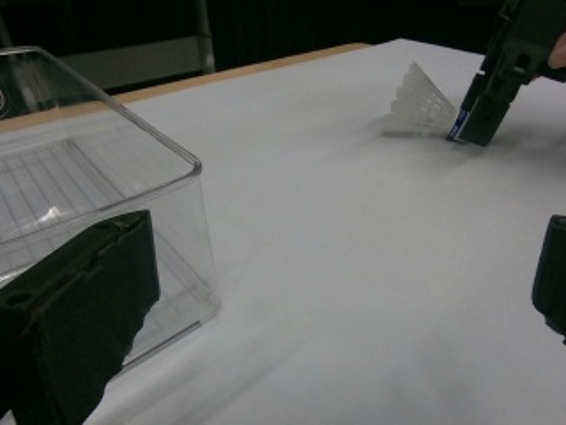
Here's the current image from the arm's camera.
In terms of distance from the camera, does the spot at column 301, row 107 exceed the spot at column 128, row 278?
Yep
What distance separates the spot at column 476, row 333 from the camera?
173 mm from the camera.
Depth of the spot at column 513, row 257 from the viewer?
The spot at column 513, row 257 sits about 213 mm away.
